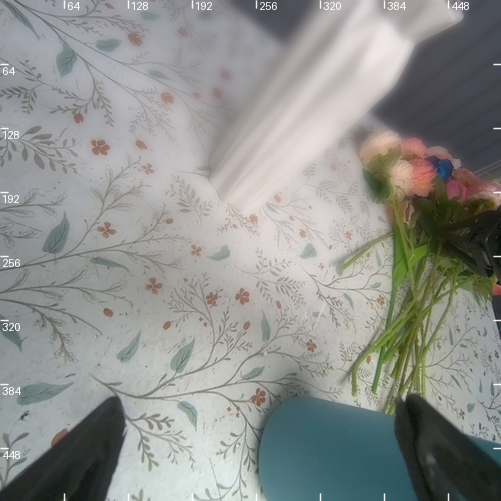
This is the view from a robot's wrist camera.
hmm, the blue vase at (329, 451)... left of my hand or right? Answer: Right
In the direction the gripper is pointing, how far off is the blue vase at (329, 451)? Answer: Approximately 5.9 cm
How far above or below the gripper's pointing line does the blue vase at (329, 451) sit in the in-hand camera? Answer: Down 12.5 cm
